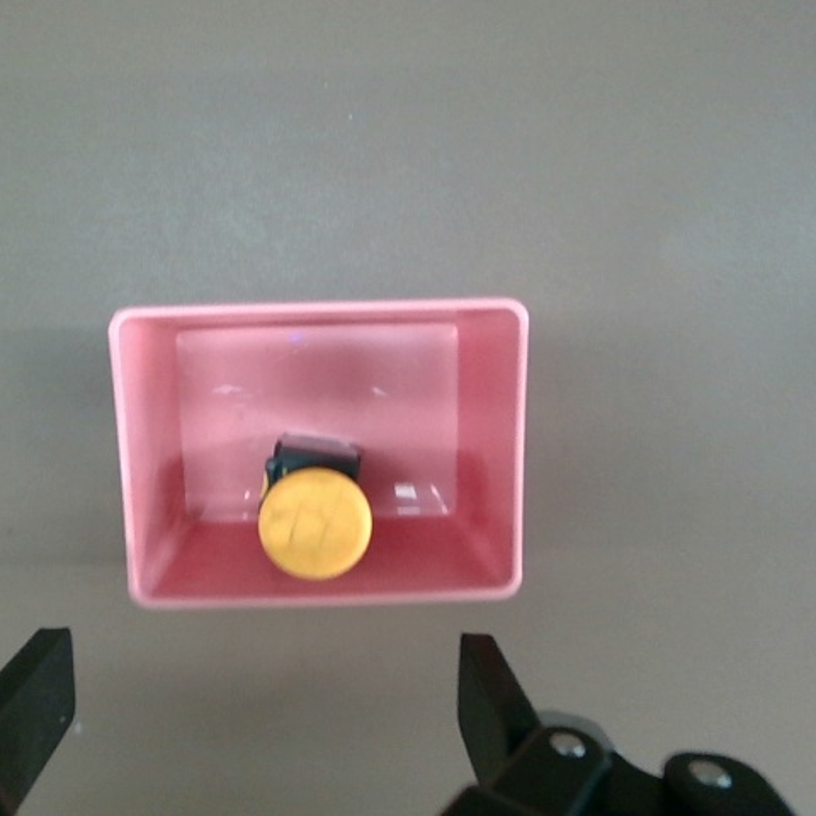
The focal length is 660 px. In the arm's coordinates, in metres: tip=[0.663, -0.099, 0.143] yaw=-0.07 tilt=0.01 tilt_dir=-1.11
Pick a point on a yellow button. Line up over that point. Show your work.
Yellow button: at (315, 526)
Where the gripper would land: (281, 559)
Error right in the picture ≈ 0.011 m
Error up in the picture ≈ 0.013 m
Picture right, in the arm's axes = (cos(yaw), sin(yaw)) = (cos(-0.07), sin(-0.07)) = (0.998, -0.070)
Picture up, in the arm's axes = (-sin(yaw), cos(yaw)) = (0.070, 0.998)
Move = error right × picture right + error up × picture up = 0.011 × (0.998, -0.070) + 0.013 × (0.070, 0.998) = (0.012, 0.012) m
Target = tip + move = (0.663, -0.099) + (0.012, 0.012) = (0.675, -0.087) m
Length of the move = √(0.012² + 0.012²) = 0.017 m
Lined up before moving (within 0.02 m)? 0.017 < 0.02, so yes
